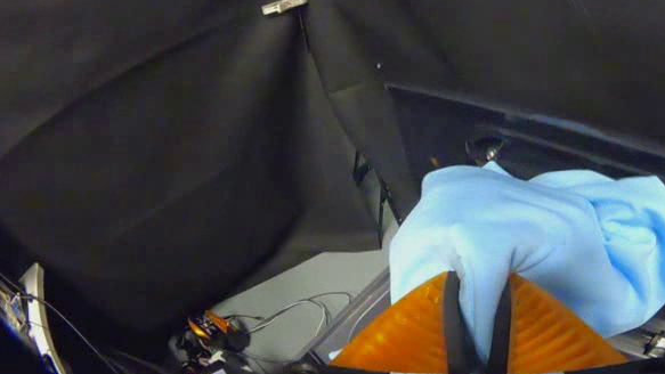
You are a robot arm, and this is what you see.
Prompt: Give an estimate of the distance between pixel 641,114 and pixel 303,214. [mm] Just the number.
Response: 1050

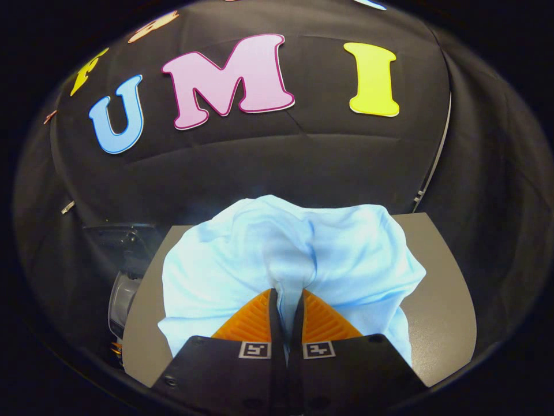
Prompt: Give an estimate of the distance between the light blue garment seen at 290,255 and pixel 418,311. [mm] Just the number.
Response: 138

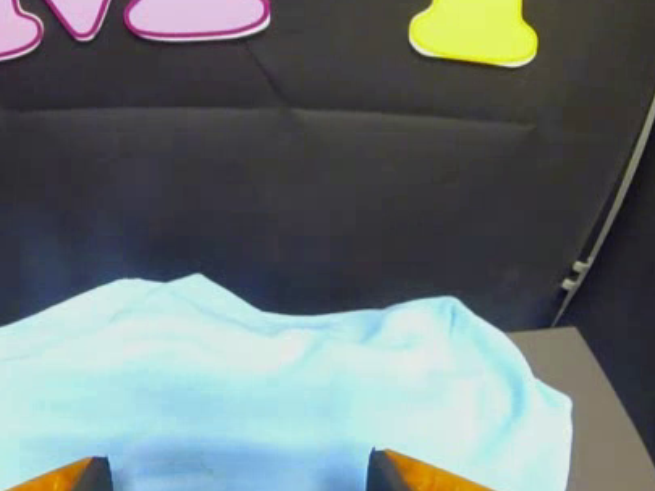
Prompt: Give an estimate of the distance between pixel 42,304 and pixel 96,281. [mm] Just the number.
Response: 97

